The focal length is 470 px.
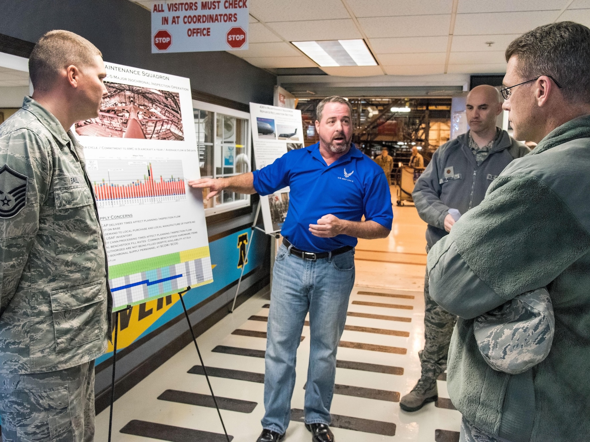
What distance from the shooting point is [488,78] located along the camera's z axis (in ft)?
17.6

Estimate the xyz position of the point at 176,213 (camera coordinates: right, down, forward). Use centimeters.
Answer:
(-55, -4, 218)

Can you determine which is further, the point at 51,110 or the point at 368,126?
the point at 368,126

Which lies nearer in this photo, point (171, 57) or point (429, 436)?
point (429, 436)

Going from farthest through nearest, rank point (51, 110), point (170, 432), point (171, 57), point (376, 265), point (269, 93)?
1. point (376, 265)
2. point (269, 93)
3. point (171, 57)
4. point (170, 432)
5. point (51, 110)

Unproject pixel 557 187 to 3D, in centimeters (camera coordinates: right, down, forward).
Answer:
(48, -6, 87)

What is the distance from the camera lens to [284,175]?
2.48 meters

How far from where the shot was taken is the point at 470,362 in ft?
3.42

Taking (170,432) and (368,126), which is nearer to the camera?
(170,432)

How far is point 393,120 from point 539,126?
772 inches

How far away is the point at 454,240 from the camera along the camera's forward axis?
953 millimetres

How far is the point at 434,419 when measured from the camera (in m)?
2.78

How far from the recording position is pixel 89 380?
1.54m

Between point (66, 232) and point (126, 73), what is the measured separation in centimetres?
98

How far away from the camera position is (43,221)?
4.19ft

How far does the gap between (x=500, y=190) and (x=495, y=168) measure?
5.54 feet

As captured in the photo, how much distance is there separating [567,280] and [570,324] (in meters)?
0.10

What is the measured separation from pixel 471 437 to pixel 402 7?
2772 millimetres

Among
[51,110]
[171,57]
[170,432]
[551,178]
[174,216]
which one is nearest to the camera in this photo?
[551,178]

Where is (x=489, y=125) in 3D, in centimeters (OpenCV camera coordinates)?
(102, -50, 249)

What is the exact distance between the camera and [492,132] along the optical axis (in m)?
2.51

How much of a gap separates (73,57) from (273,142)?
10.0 ft

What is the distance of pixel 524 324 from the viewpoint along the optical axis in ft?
2.98
